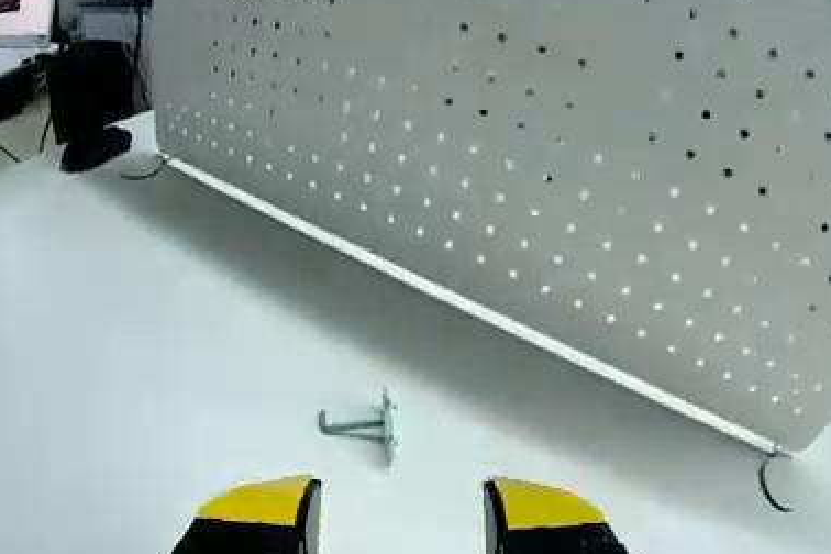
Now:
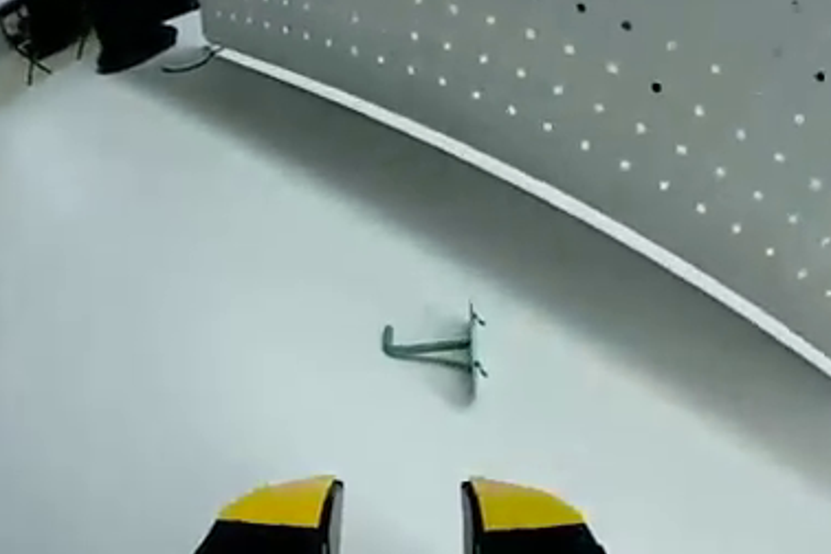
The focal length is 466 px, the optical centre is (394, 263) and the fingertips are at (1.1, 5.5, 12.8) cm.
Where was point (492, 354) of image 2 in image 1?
[403, 430]
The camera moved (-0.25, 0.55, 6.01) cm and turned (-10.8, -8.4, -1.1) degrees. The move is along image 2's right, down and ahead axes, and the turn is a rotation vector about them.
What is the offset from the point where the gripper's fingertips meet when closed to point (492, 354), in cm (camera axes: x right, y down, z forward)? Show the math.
Match in image 1: (403, 430)
Lens distortion: too large to triangulate
Estimated depth: about 20.9 cm
Right of the camera: about 4.5 cm
Down from the camera: about 4.2 cm
From the fingertips = (right, down, depth) - fingertips = (4.5, 4.2, 20.9) - (1.1, 5.5, 12.8) = (3.4, -1.3, 8.1) cm
Between the fingers? no
